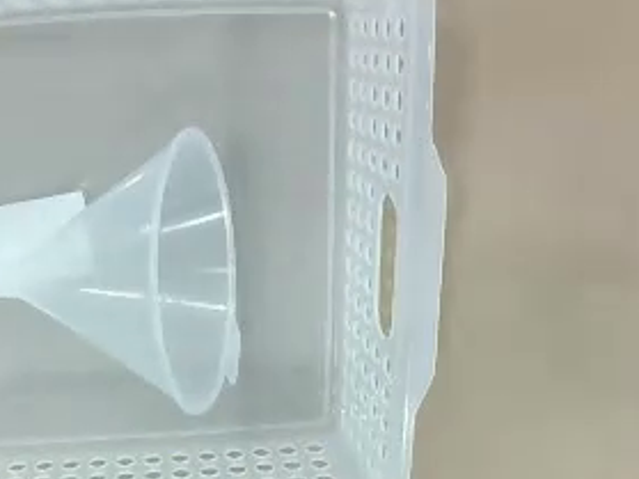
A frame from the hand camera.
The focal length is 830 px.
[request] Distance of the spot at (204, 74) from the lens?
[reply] Approximately 12.6 in.
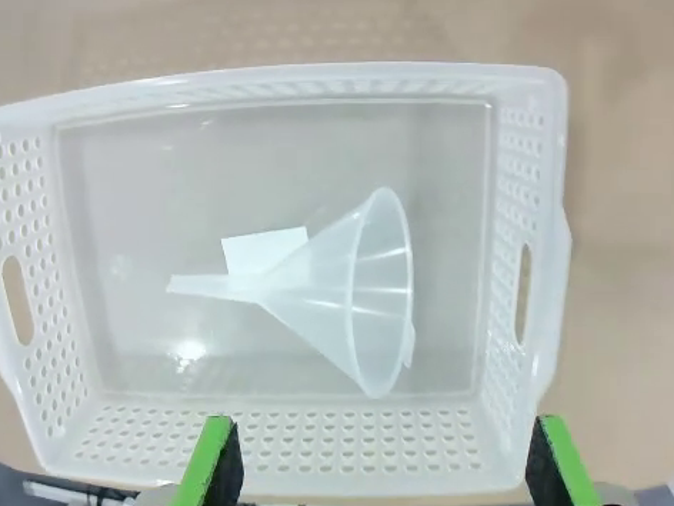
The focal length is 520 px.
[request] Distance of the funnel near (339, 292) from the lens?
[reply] Approximately 11.9 in.
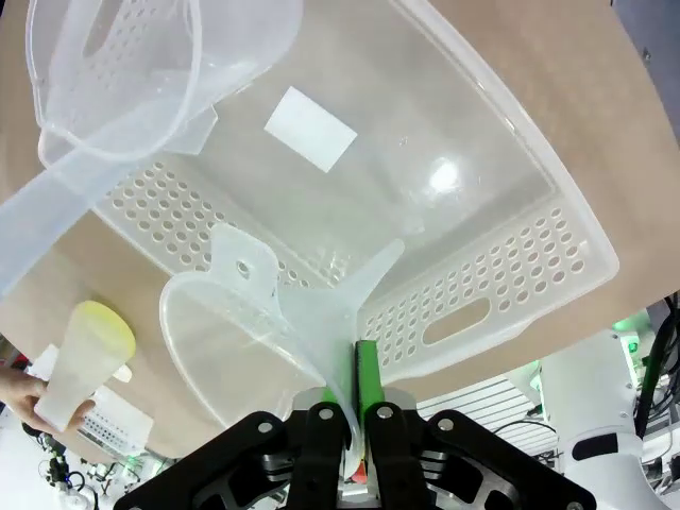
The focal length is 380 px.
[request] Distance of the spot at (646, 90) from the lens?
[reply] Approximately 6.2 in.
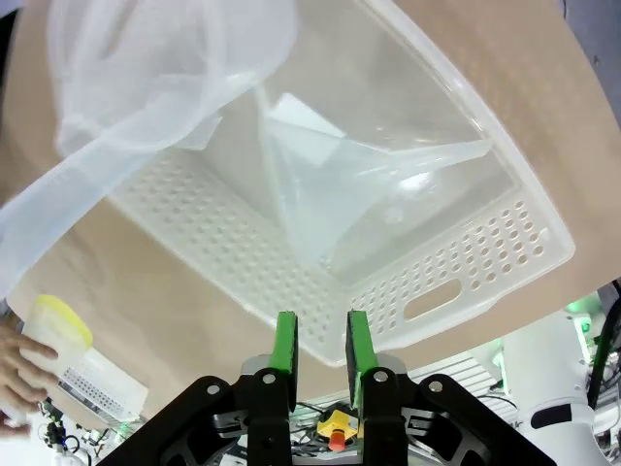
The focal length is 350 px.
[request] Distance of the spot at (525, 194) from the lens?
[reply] Approximately 8.4 in.
